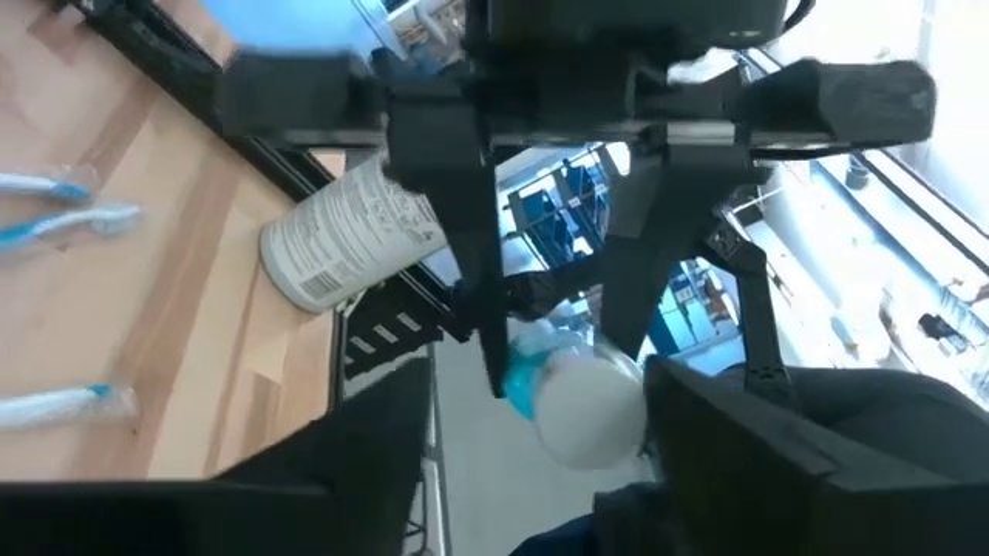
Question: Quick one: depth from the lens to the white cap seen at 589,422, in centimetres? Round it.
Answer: 10

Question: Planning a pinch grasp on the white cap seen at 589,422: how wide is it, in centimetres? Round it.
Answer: 2

